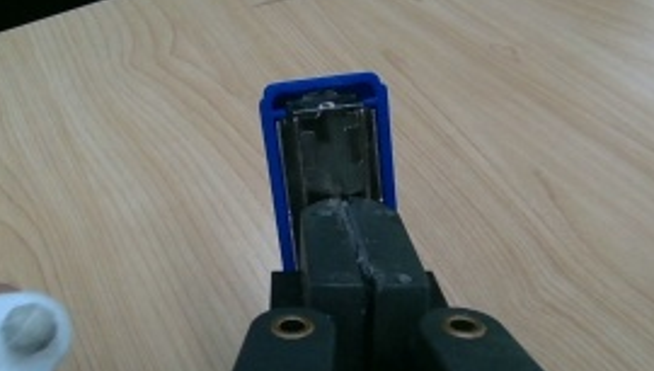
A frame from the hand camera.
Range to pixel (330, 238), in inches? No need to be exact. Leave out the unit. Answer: 4
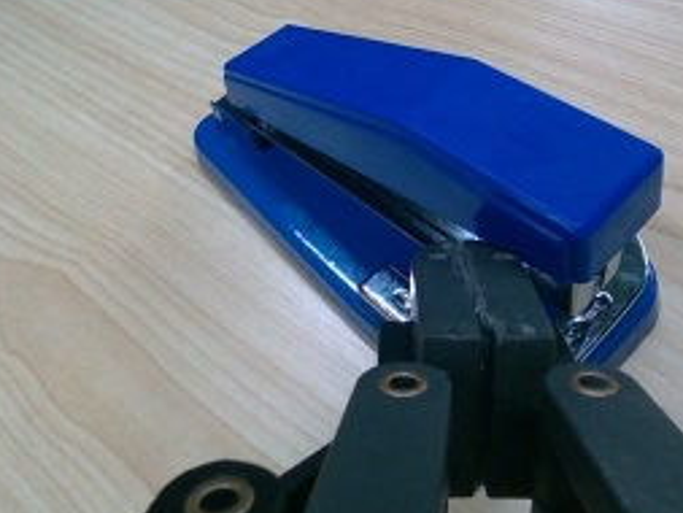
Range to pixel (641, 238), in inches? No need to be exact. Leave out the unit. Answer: 6
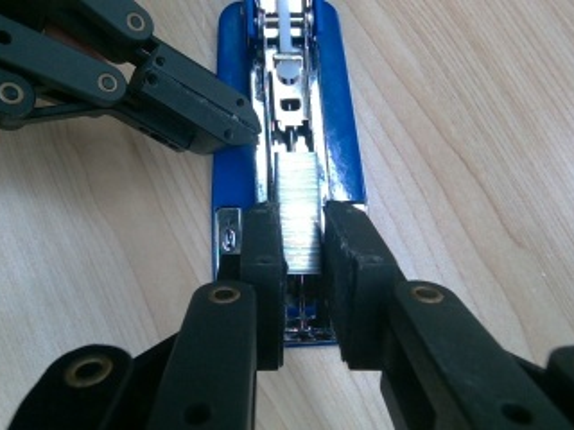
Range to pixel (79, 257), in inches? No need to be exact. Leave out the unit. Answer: 6
